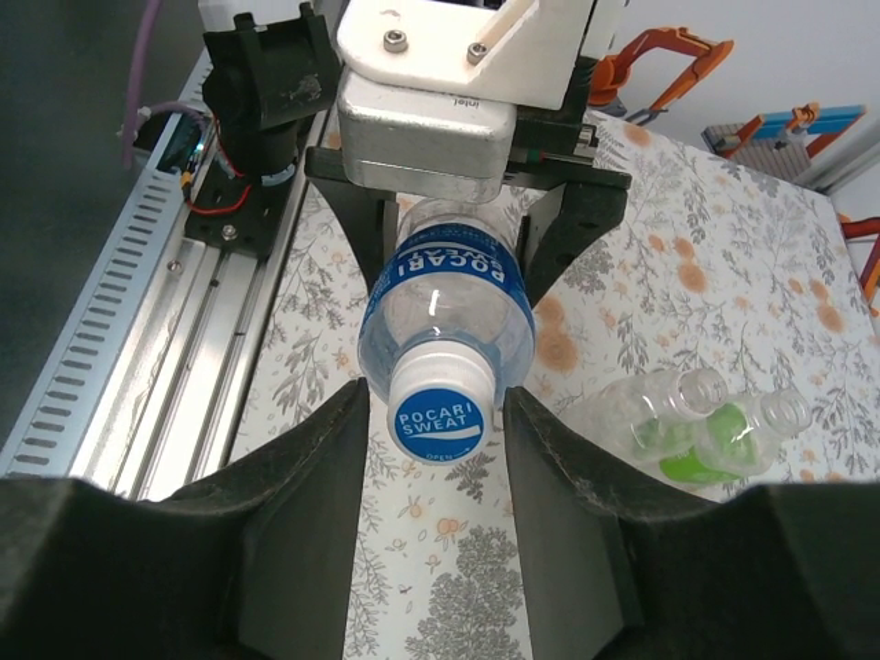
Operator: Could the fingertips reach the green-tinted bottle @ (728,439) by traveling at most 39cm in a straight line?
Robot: Yes.
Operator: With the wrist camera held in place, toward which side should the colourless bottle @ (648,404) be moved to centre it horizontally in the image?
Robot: Left.
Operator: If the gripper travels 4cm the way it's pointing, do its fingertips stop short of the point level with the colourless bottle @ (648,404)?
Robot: Yes.
